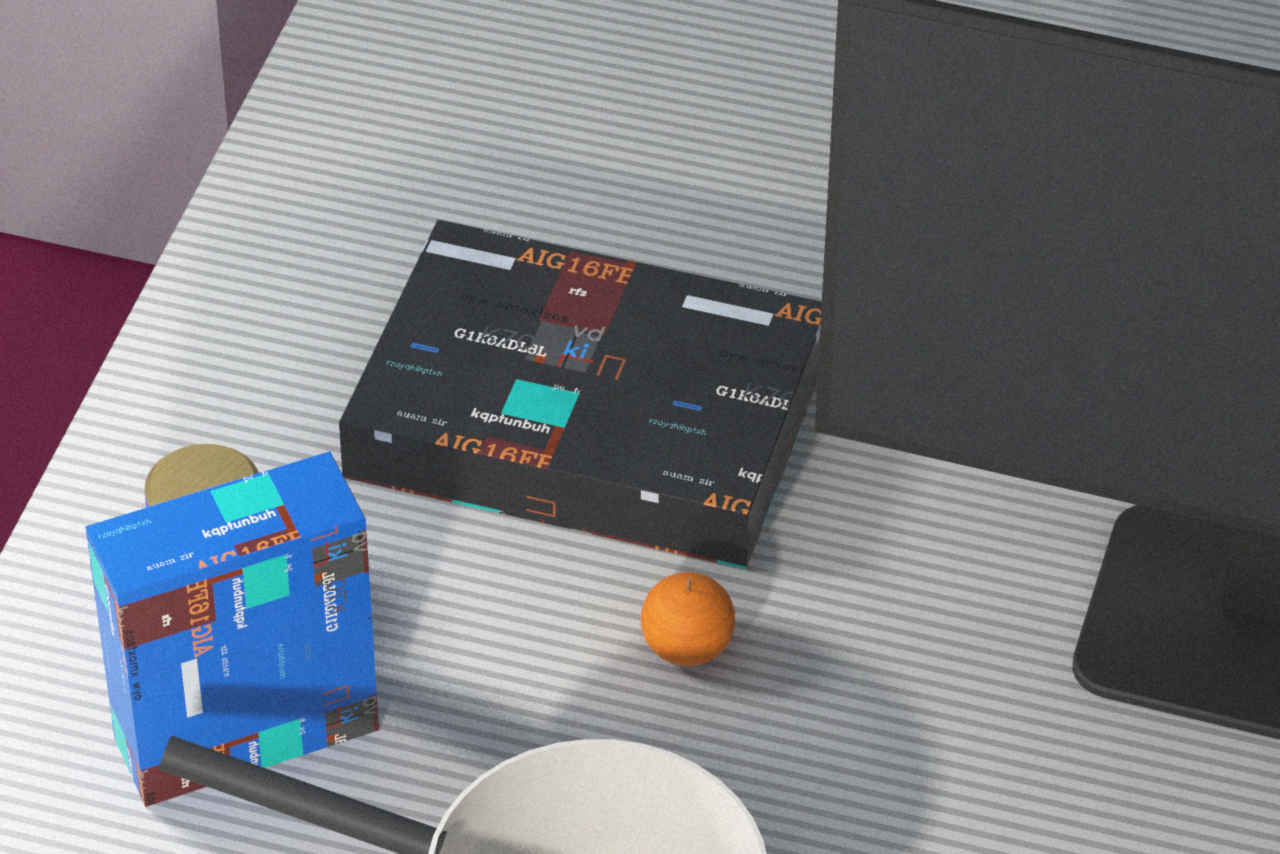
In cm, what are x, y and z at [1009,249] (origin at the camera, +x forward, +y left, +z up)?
(248.0, -22.4, 10.8)

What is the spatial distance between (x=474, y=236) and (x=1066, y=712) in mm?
545

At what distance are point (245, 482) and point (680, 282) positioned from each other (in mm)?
444

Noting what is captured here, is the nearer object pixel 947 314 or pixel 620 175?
pixel 947 314

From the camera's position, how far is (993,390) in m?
2.569

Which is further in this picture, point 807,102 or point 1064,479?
point 807,102

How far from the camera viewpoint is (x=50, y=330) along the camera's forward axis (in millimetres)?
3891

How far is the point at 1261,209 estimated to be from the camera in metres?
2.396

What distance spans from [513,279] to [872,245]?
0.371m

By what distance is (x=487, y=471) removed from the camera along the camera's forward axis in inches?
106.35

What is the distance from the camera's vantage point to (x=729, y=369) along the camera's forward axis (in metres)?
2.745

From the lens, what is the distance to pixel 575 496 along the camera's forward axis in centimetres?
269.3

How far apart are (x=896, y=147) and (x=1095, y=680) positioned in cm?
39.6

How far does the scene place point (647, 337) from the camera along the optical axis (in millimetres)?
2766

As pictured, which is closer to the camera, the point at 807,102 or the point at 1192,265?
the point at 1192,265

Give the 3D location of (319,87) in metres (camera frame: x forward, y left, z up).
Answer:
(3.021, 0.237, 0.251)

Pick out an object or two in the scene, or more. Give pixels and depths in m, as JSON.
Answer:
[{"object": "box", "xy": [237, 621], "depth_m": 2.470}]

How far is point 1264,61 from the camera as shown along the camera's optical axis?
3.048 metres
